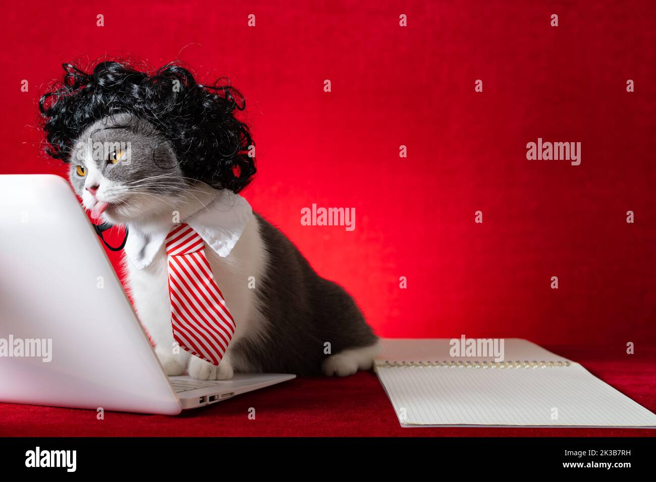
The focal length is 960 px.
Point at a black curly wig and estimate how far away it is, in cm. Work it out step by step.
Location: (157, 106)
Opposite edges: (46, 93), (253, 143)
Size in pixels = √((253 - 46)² + (143 - 93)²) = 213 px
Actual size ≈ 19.3 cm
Depth = focal length · actual size / size in pixels = 960 · 19.3 / 213 = 87.0 cm
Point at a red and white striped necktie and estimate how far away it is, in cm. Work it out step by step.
Location: (196, 298)
Opposite edges: (177, 226), (213, 363)
Size in pixels = √((213 - 177)² + (363 - 226)²) = 142 px
Actual size ≈ 12.7 cm
Depth = focal length · actual size / size in pixels = 960 · 12.7 / 142 = 85.9 cm
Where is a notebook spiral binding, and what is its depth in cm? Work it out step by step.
Location: (474, 364)
Opposite edges: (376, 364), (570, 364)
Size in pixels = 570 - 376 = 194 px
Actual size ≈ 20.8 cm
Depth = focal length · actual size / size in pixels = 960 · 20.8 / 194 = 102.9 cm
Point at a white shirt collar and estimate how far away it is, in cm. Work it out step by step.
Location: (203, 222)
Opposite edges: (126, 251), (252, 211)
Size in pixels = √((252 - 126)² + (251 - 211)²) = 132 px
Actual size ≈ 12.1 cm
Depth = focal length · actual size / size in pixels = 960 · 12.1 / 132 = 88.0 cm
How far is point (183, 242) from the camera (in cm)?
87.0
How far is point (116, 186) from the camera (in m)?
0.835
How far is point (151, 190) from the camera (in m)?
0.849
